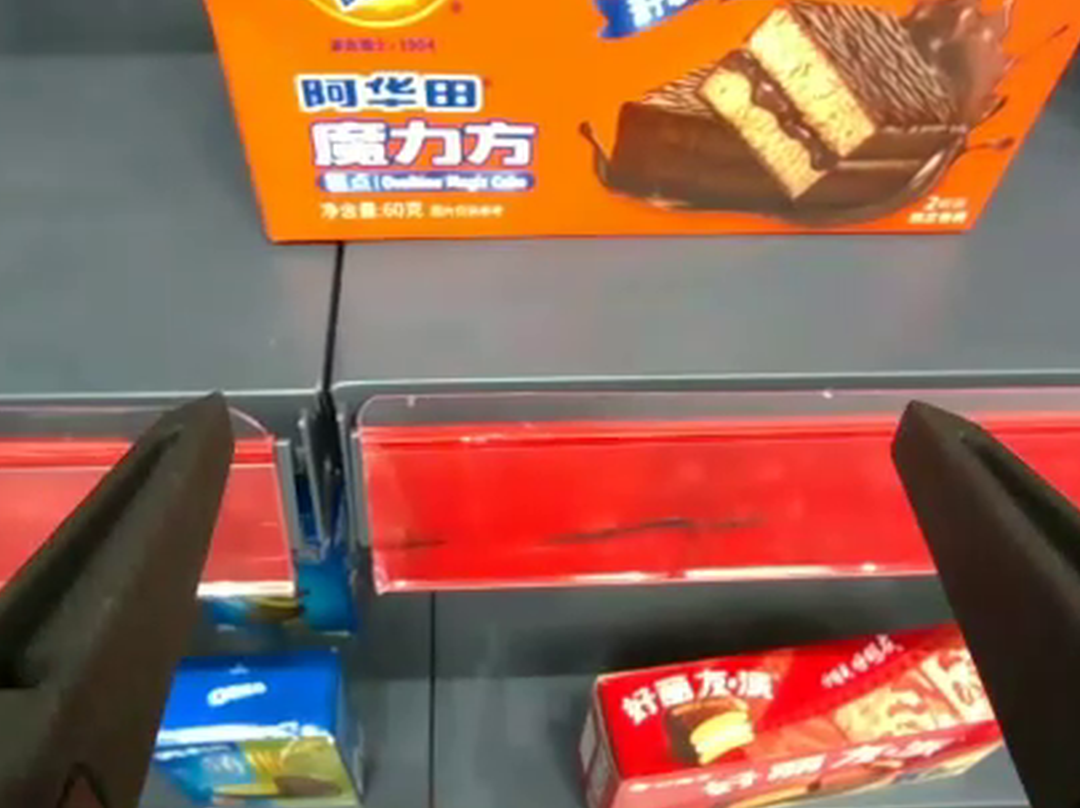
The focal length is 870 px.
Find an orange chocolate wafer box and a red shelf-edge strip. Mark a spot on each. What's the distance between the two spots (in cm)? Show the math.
Orange chocolate wafer box: pixel (646, 94), depth ≈ 18.7 cm
Red shelf-edge strip: pixel (726, 494), depth ≈ 19.6 cm
Gap across the image ≈ 8.9 cm
Depth gap = 19.6 − 18.7 = 0.9 cm
Total distance = √(gap across the image² + depth gap²) = √(8.9² + 0.9²) = 8.9 cm
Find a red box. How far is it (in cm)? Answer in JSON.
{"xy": [806, 721], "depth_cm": 45.2}
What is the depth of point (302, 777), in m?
0.475
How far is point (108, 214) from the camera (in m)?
0.220
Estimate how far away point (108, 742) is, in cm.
8.3
